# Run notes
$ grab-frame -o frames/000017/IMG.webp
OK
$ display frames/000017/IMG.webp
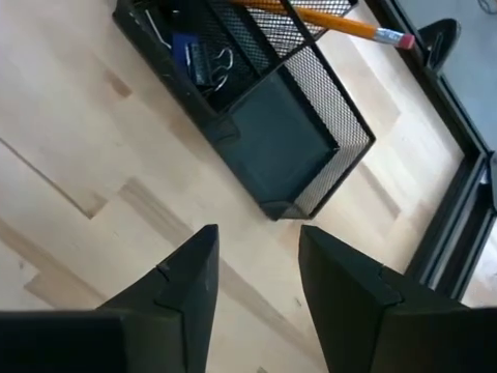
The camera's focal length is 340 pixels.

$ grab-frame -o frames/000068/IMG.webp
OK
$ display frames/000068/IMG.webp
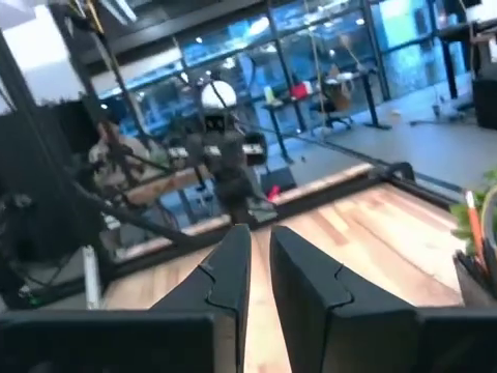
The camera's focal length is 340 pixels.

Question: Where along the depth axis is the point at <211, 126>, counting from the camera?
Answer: The camera is 64.3 centimetres from the point at <211, 126>.

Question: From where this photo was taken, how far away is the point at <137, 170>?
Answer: About 222.5 centimetres.

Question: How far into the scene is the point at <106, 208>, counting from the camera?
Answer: Maybe 78.2 centimetres.

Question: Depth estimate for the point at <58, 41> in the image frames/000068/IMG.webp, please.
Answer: The camera is 338.5 centimetres from the point at <58, 41> in the image frames/000068/IMG.webp.

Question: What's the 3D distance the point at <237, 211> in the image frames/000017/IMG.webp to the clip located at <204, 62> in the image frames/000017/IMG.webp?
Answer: 12.0 centimetres or so.

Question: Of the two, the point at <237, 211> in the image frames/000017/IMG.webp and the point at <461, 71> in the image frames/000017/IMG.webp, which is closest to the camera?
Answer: Going with the point at <237, 211> in the image frames/000017/IMG.webp.

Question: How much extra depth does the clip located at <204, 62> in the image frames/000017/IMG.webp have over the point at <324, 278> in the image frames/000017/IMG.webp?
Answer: Roughly 16.2 centimetres.

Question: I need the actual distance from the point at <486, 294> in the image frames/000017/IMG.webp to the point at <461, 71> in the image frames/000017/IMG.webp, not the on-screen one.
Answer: About 195.0 centimetres, straight-line.

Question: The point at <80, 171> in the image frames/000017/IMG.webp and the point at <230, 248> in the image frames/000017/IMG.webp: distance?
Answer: About 12.8 centimetres, straight-line.

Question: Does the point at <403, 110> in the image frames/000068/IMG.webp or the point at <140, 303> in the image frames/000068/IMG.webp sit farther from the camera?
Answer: It would be the point at <403, 110> in the image frames/000068/IMG.webp.

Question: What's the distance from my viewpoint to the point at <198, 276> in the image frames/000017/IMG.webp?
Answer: 7.0 centimetres.

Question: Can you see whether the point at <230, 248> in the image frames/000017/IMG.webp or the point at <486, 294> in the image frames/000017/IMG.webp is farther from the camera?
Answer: The point at <486, 294> in the image frames/000017/IMG.webp is the more distant one.

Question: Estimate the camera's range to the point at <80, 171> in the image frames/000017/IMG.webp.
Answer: The point at <80, 171> in the image frames/000017/IMG.webp sits about 22.5 centimetres away.

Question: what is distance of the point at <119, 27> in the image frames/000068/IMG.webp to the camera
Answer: Around 408.6 centimetres.

